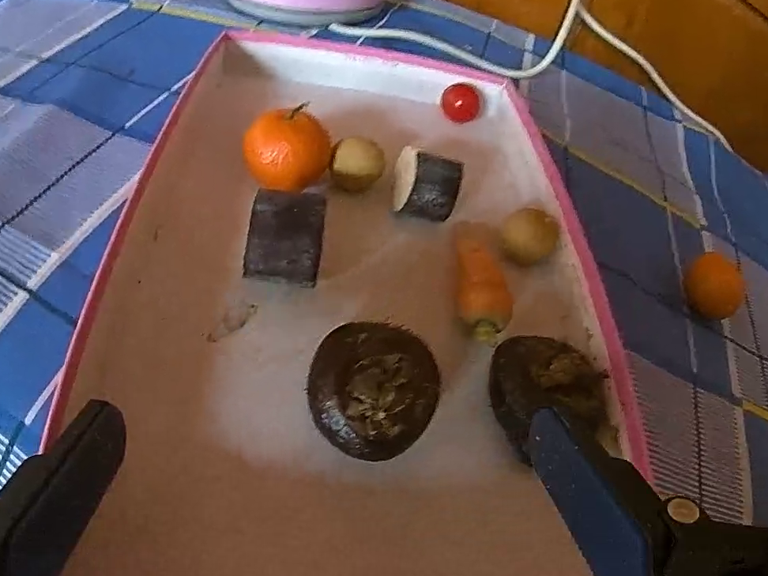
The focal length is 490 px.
To move the view from the orange @ (284, 143) over to the carrot, should the frame pan right or left?
Right
An arrow drawn on the photo from the orange @ (284, 143) to the carrot points which way horizontally, right or left?
Right
Suppose the image is cut in two down the middle and only the right piece is saved. Is the part of the shallow pink-rimmed cardboard tray @ (235, 535) in the saved piece?
No
